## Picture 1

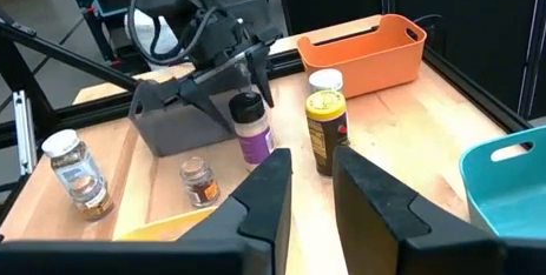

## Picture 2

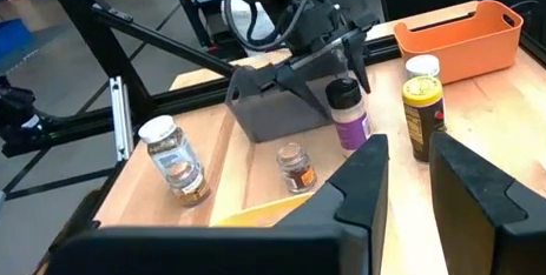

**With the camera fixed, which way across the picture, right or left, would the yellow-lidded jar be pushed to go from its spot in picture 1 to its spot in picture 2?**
right

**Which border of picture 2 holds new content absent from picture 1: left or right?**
left

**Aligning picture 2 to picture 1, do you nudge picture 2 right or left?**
left

